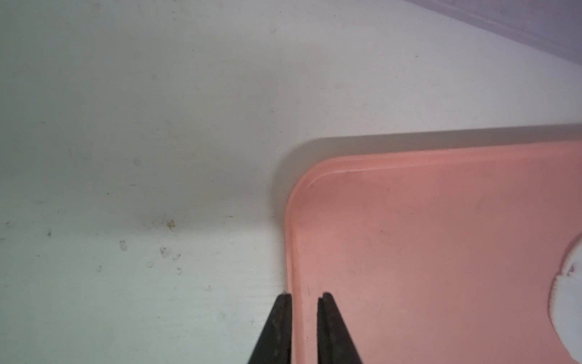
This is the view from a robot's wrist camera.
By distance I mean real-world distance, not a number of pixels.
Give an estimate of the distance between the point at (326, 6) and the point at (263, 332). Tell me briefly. About 16 cm.
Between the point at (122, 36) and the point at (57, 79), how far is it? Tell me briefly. Close to 4 cm.
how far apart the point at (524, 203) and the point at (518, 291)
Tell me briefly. Approximately 6 cm.
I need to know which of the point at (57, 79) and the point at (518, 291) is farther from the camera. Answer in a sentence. The more distant is the point at (518, 291).
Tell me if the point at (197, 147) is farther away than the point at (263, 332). yes
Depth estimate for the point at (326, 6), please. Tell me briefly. 14 cm.
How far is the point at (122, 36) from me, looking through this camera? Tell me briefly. 14 cm from the camera.
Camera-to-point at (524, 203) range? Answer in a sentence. It's about 16 cm away.
